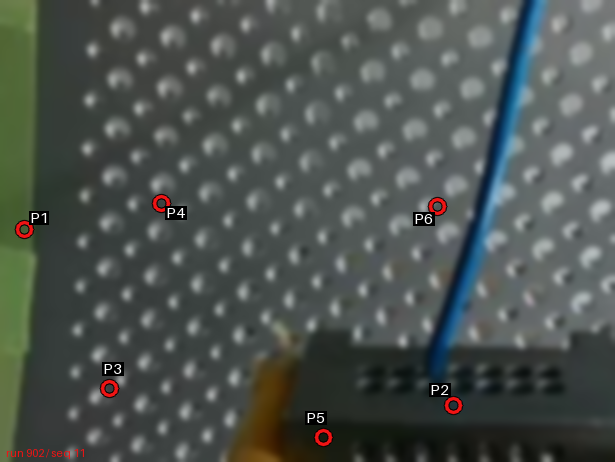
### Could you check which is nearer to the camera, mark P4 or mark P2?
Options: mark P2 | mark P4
mark P2

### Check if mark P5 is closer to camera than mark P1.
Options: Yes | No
Yes

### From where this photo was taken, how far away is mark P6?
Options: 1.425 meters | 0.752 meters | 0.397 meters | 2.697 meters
0.397 meters

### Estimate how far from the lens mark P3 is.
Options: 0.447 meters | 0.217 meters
0.447 meters

